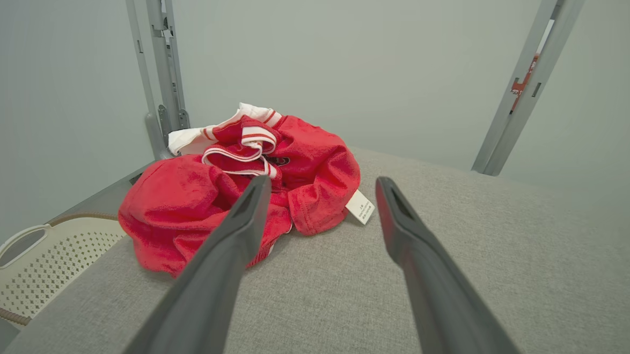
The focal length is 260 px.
> From where this photo was taken, how far away is the surface at (286,258)?
25.5 cm.
> Quick one: depth of the surface at (604,87)?
56.1 cm.
> In this picture, how far from the camera is the surface at (24,138)?
51.9 cm.
> Pick the farther one: the surface at (590,246) or the surface at (230,300).
The surface at (590,246).
> how far between the surface at (24,138) and the surface at (590,246)
98.4 cm.
> Work out how far the surface at (371,117) is from the camera's viewpoint.
75.0 cm.
> i need the depth for the surface at (99,74)
64.6 cm.
